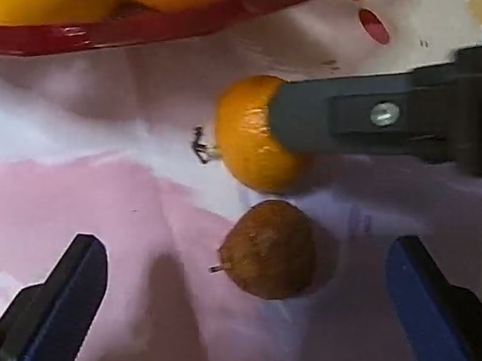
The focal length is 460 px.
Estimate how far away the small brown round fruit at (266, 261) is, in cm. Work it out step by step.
Actual size ≈ 3.0 cm
Opposite edges: (242, 289), (306, 216)
Size in pixels = √((306 − 242)² + (289 − 216)²) = 97 px
Depth = focal length × actual size ÷ size in pixels = 460 × 3.0 ÷ 97 = 14.2 cm
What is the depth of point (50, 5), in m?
0.119
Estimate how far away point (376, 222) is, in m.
0.172
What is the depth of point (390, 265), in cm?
11.0
